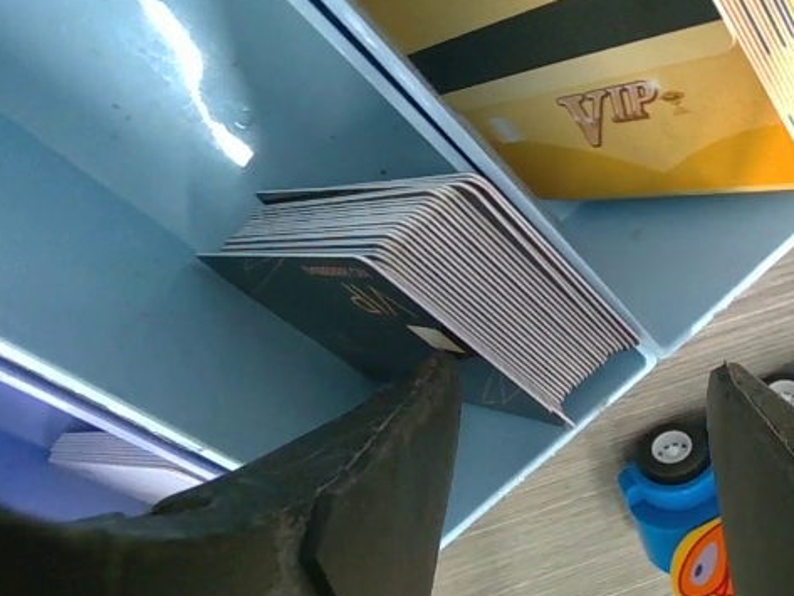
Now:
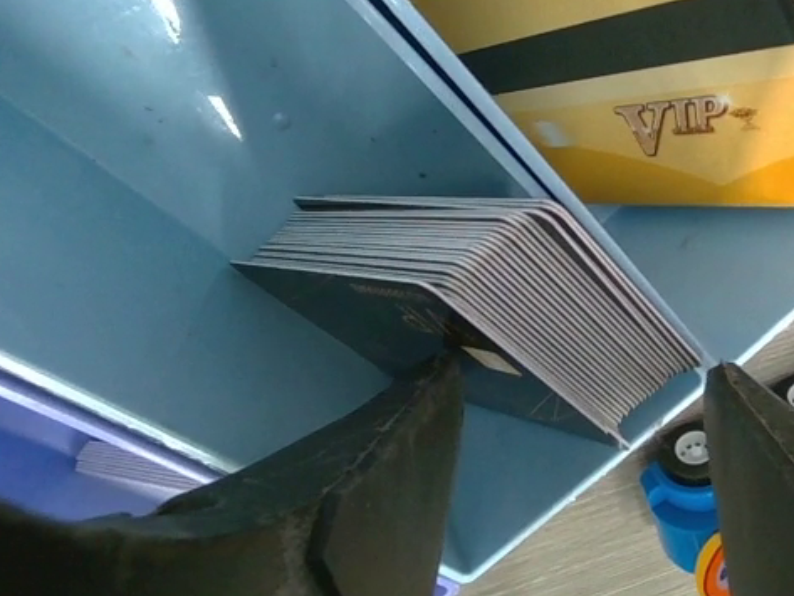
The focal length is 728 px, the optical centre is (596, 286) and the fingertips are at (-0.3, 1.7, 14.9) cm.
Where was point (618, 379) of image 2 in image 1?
[557, 356]
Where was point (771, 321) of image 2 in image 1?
[711, 302]
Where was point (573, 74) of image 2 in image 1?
[515, 67]
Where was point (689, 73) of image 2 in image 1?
[617, 58]
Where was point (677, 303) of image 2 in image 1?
[622, 286]
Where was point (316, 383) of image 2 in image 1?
[279, 371]
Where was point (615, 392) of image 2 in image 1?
[555, 369]
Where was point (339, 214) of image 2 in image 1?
[295, 204]
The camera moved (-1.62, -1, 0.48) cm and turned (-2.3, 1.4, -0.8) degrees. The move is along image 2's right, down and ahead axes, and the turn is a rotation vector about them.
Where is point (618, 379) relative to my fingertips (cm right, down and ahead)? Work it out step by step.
Same point in image 1: (557, 356)
Lens distortion: small
With the camera's turn undone = (557, 356) rotated by (2.3, -1.4, 0.8) degrees = (539, 326)
Parallax in x = 539 − 618 = -79 px
Pixels from centre = 539 − 596 = -57 px
Depth = (focal length × move right − pixels from centre × move ahead) / parallax = (728 × (-1.62) − (-57) × 0.48) / (-79) = (-1179.36 − (-27.36)) / (-79) = -1152 / (-79) = 14.6 cm
Right of the camera = (x − centre x) × depth / focal length = (618 − 596) × 14.6 / 728 = 0.4 cm
Down from the camera = (y − centre y) × depth / focal length = (379 − 286) × 14.6 / 728 = 1.9 cm
From the fingertips = (right, down, depth) − fingertips = (0.4, 1.9, 14.6) − (-0.3, 1.7, 14.9) = (0.7, 0.2, -0.3) cm
Between the fingers? yes
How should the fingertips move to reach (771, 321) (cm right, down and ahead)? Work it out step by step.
Same point in image 1: (711, 302)
Lens distortion: small
With the camera's turn undone = (711, 302) rotated by (2.3, -1.4, 0.8) degrees = (693, 274)
Parallax in x = 693 − 771 = -78 px
Pixels from centre = 693 − 596 = 97 px
Depth = (focal length × move right − pixels from centre × move ahead) / parallax = (728 × (-1.62) − 97 × 0.48) / (-78) = (-1179.36 − 46.56) / (-78) = -1225.92 / (-78) = 15.7 cm
Right of the camera = (x − centre x) × depth / focal length = (771 − 596) × 15.7 / 728 = 3.8 cm
Down from the camera = (y − centre y) × depth / focal length = (321 − 286) × 15.7 / 728 = 0.8 cm
From the fingertips = (right, down, depth) − fingertips = (3.8, 0.8, 15.7) − (-0.3, 1.7, 14.9) = (4.1, -0.9, 0.8) cm
Between the fingers? maybe
